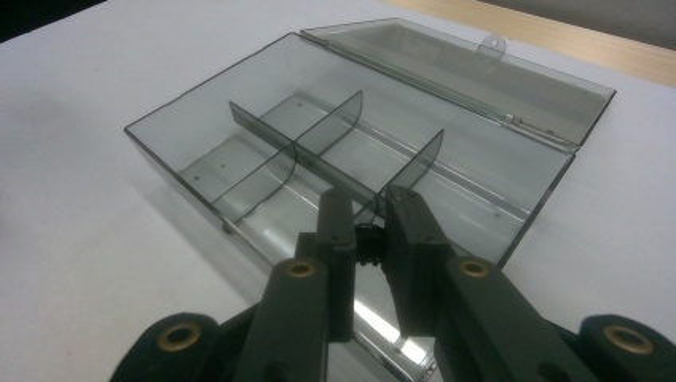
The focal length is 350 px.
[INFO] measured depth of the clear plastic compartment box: 22 centimeters
